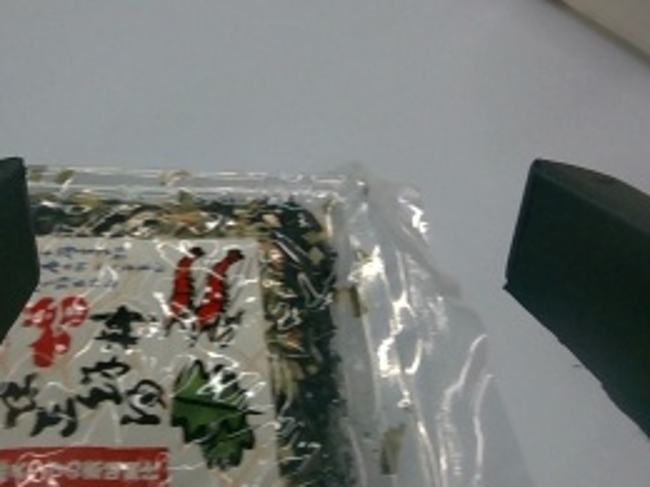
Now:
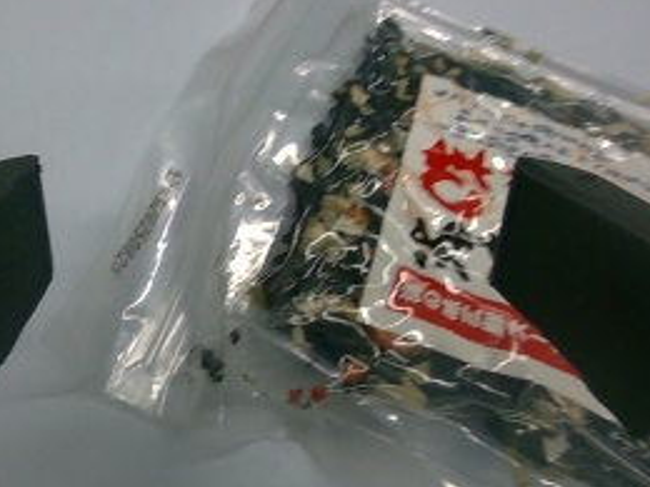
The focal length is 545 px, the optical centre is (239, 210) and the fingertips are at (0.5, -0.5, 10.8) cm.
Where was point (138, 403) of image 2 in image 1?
out of view
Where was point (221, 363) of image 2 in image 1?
out of view
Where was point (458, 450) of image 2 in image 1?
out of view
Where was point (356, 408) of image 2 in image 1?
out of view
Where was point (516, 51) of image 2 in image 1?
[47, 178]
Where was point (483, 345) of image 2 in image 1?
out of view
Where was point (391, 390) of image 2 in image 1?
out of view
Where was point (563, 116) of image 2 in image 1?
[89, 227]
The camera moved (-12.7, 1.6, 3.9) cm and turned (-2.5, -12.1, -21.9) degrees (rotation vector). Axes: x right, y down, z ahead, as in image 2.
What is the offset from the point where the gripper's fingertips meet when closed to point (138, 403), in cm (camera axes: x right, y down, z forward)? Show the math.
In image 1: out of view, so can't triangulate
Estimated depth ≈ 13.5 cm
Right of the camera = (x - centre x) * depth / focal length = (138 - 239) * 13.5 / 545 = -2.5 cm
Down from the camera = (y - centre y) * depth / focal length = (403 - 210) * 13.5 / 545 = 4.8 cm
Offset = (right, down, depth) - fingertips = (-2.5, 4.8, 13.5) - (0.5, -0.5, 10.8) = (-3.0, 5.3, 2.7) cm
Would closing now pinch that exact spot? no
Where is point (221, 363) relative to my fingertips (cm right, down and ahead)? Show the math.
In image 1: out of view, so can't triangulate
Estimated depth ≈ 13.6 cm
Right of the camera = (x - centre x) * depth / focal length = (221 - 239) * 13.6 / 545 = -0.4 cm
Down from the camera = (y - centre y) * depth / focal length = (363 - 210) * 13.6 / 545 = 3.8 cm
Offset = (right, down, depth) - fingertips = (-0.4, 3.8, 13.6) - (0.5, -0.5, 10.8) = (-0.9, 4.3, 2.8) cm
Would closing now pinch that exact spot? no
